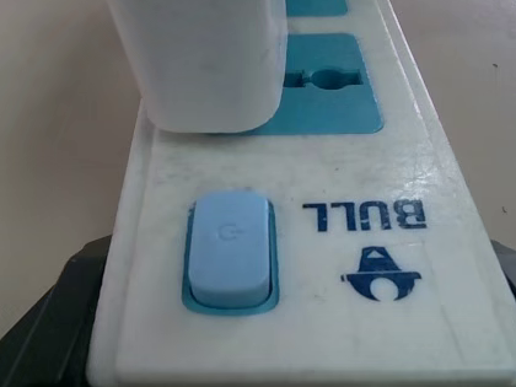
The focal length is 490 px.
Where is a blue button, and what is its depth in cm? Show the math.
Pixel: (229, 267)
Edges: (189, 249), (269, 249)
Apparent span = 269 - 189 = 80 px
Physical span ~ 1.1 cm
Distance from the camera = focal length * physical span / apparent span = 490 * 1.1 / 80 = 6.7 cm
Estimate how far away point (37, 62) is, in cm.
15.6
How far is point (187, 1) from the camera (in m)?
0.062
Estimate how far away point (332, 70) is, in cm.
9.5
